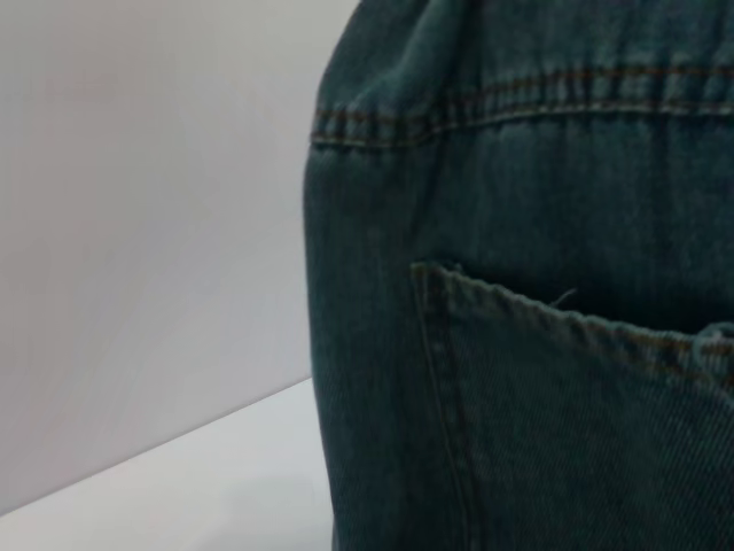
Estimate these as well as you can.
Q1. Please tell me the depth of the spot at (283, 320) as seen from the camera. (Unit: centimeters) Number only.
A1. 44.7

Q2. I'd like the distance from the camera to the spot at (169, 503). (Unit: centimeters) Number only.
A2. 34.9

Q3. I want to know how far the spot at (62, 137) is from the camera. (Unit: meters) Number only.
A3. 0.309

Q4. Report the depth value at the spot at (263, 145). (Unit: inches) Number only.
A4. 15.5

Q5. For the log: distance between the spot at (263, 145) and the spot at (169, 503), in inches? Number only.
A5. 7.7

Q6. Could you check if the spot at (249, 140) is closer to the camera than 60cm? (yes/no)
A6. yes

